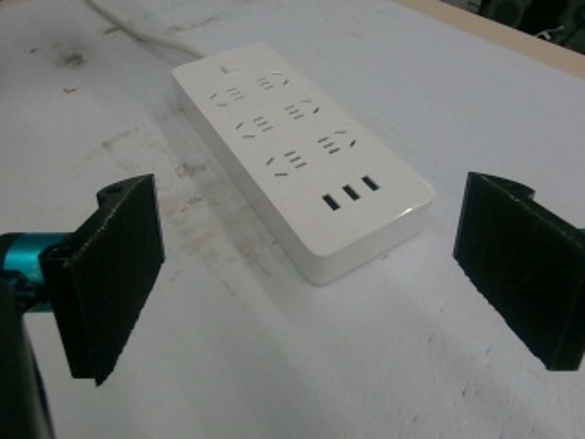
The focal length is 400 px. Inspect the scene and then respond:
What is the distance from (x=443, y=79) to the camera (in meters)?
0.356

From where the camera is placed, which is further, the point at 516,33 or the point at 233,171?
the point at 516,33

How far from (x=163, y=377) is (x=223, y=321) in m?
0.040

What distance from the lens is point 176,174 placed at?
0.278 meters

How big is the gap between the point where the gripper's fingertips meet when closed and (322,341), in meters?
0.106

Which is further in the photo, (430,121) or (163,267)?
(430,121)

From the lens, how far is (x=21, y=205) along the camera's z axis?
0.260m

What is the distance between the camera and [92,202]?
0.262 metres

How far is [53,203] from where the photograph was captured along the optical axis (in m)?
0.261

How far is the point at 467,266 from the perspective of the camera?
0.111 metres

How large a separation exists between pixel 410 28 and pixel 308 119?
0.228m

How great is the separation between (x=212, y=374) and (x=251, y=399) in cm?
2.3

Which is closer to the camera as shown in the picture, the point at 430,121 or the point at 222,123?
the point at 222,123

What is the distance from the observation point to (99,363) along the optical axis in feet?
0.249

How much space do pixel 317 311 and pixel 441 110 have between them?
0.209 m

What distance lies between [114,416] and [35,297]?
0.131 meters

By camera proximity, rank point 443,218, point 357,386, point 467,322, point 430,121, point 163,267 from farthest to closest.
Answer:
point 430,121 → point 443,218 → point 163,267 → point 467,322 → point 357,386

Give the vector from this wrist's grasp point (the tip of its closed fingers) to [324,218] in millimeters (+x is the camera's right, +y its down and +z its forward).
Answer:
(13, -7, 103)

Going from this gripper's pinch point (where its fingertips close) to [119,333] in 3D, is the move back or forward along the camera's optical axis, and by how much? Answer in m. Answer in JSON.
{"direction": "back", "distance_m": 0.028}

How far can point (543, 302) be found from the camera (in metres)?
0.082

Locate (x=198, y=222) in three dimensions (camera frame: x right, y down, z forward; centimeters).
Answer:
(-6.0, 0.2, 25.1)

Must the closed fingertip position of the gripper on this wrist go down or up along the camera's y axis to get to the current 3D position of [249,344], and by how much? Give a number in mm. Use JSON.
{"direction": "down", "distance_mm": 57}

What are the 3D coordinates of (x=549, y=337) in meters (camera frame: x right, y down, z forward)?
(0.051, 0.024, 0.081)

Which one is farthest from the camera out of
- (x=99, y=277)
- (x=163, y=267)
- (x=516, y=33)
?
(x=516, y=33)

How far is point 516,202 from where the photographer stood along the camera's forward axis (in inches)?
3.54

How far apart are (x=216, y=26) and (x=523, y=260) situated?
420 millimetres

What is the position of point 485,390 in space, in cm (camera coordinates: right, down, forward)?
(9.0, 8.0, 18.8)
